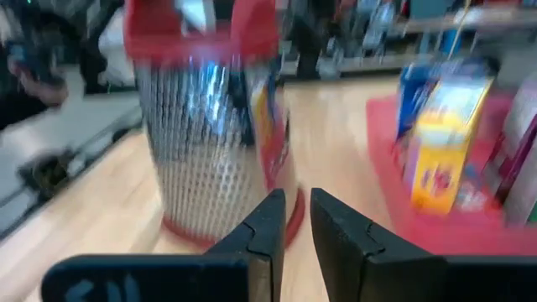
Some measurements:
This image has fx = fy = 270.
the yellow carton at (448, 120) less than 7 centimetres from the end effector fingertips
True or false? false
